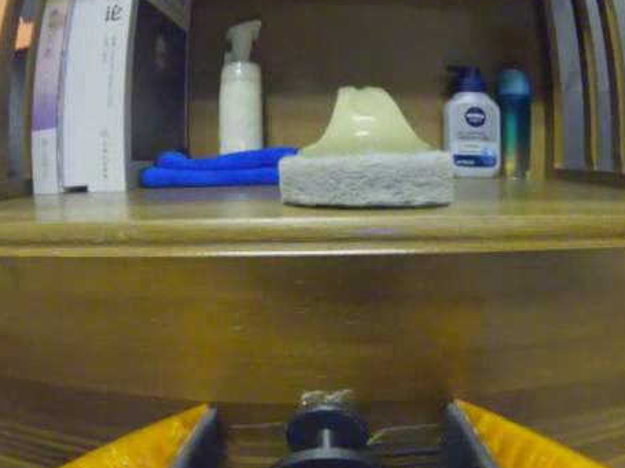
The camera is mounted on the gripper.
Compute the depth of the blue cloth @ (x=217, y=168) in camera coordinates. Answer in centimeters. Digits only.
40.0
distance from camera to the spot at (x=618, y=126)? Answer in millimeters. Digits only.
336
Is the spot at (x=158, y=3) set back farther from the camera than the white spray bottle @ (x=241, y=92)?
no
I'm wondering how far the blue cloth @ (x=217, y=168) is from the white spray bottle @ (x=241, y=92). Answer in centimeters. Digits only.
12.2
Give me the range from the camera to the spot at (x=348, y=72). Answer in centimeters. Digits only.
50.5
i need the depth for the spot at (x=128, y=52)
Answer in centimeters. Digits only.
33.1
